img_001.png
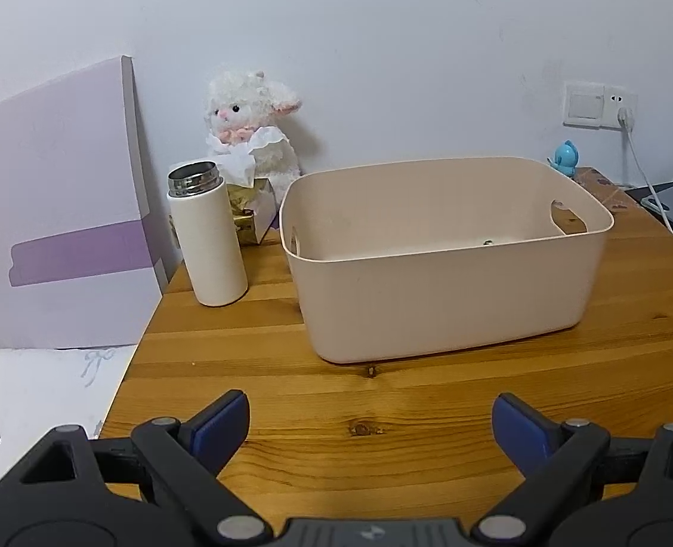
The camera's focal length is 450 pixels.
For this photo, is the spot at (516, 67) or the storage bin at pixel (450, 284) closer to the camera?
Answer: storage bin at pixel (450, 284)
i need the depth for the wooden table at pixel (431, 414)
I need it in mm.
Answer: 340
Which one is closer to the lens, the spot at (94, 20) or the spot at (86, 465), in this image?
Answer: spot at (86, 465)
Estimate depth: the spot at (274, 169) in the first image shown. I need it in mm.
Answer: 676
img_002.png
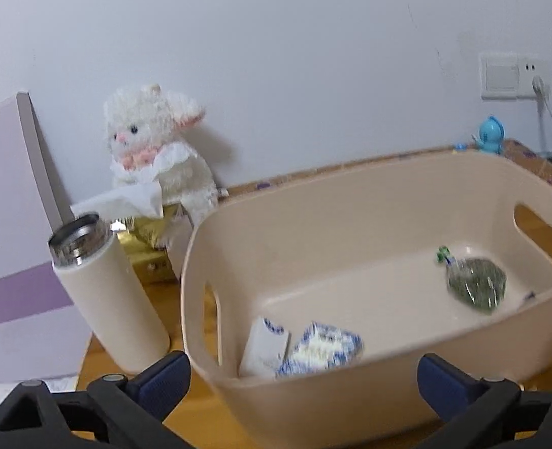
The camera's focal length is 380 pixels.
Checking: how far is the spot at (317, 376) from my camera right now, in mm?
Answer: 168
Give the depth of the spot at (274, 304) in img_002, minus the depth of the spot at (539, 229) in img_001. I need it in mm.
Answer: -117
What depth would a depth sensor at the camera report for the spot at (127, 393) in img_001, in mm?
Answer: 394
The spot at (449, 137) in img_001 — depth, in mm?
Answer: 770
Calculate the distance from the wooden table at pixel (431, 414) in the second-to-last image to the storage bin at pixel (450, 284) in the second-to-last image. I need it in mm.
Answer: 106
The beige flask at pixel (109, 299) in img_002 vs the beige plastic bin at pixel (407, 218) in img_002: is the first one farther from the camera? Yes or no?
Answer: No
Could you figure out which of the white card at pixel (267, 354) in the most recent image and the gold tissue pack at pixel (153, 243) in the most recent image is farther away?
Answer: gold tissue pack
